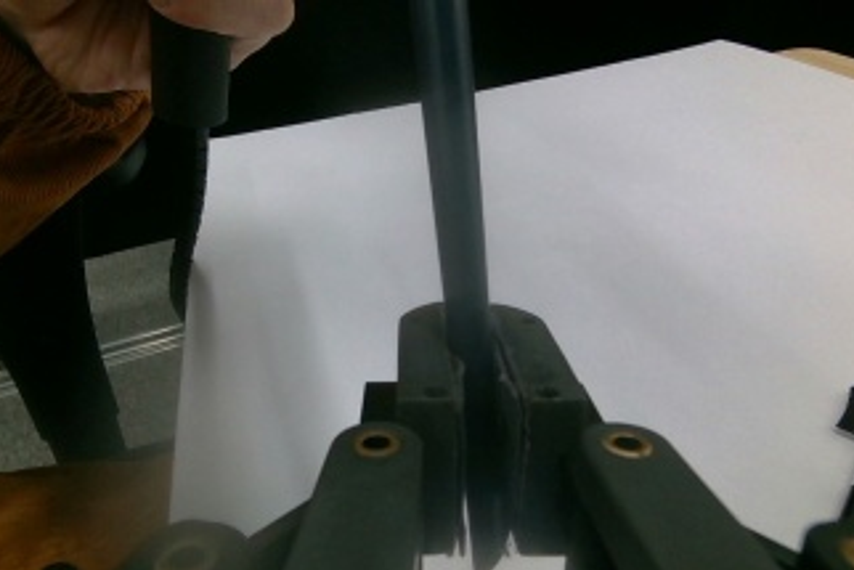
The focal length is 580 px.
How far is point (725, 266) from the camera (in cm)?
28.1
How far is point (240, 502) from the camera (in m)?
0.21
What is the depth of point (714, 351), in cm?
23.9
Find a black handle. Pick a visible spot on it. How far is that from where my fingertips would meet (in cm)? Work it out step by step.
Where the fingertips would meet: pixel (461, 349), depth ≈ 11.2 cm
Black handle: pixel (186, 49), depth ≈ 16.7 cm
Forward = object depth − fingertip depth = 16.7 − 11.2 = 5.5 cm
Right of the fingertips ≈ -7.5 cm
Down from the fingertips ≈ -8.5 cm
Total distance = √(forward² + right² + down²) = √(5.5² + (-7.5)² + (-8.5)²) = 12.6 cm
